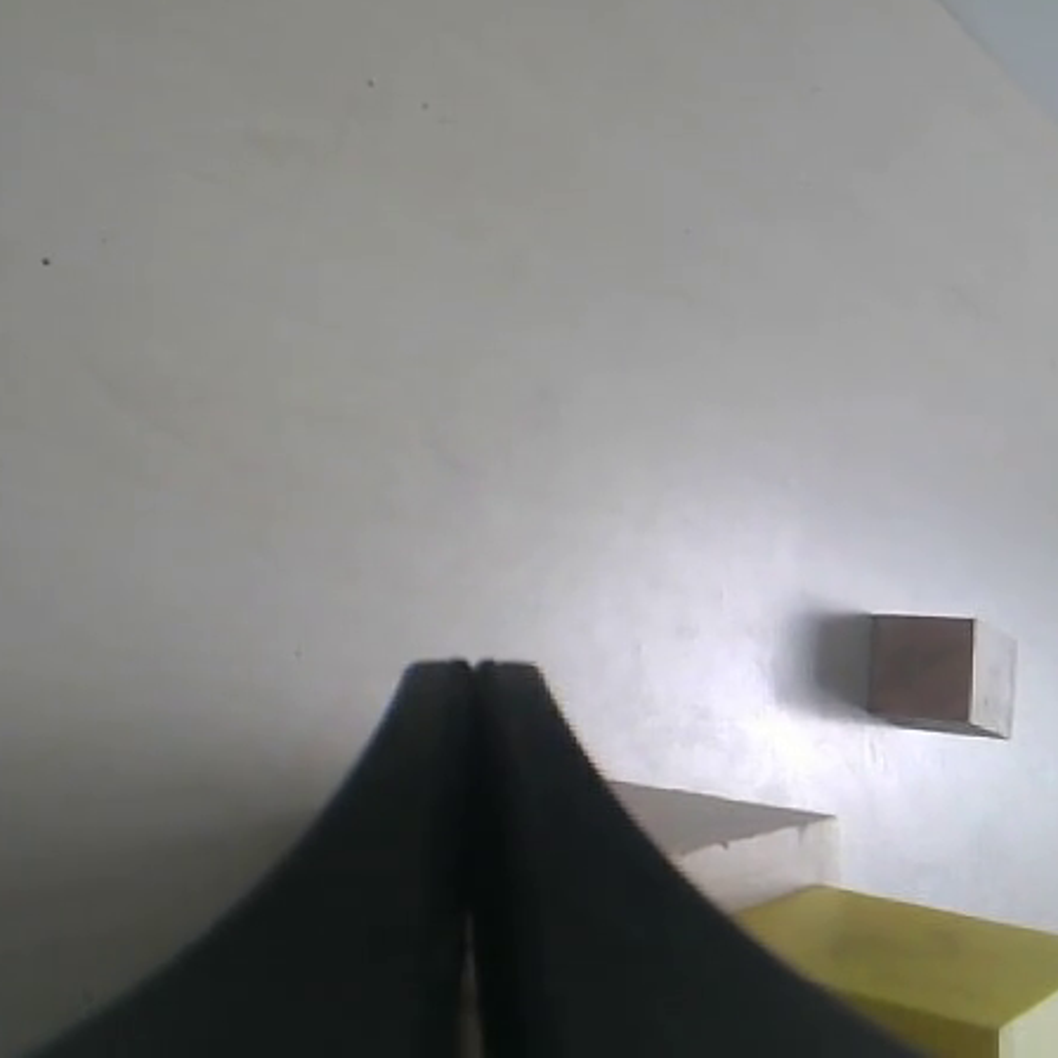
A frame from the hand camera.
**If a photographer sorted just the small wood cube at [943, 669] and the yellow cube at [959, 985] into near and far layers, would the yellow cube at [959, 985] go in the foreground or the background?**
the foreground

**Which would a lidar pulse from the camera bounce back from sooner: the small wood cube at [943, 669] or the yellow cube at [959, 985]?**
the yellow cube

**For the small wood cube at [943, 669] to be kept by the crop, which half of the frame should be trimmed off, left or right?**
left

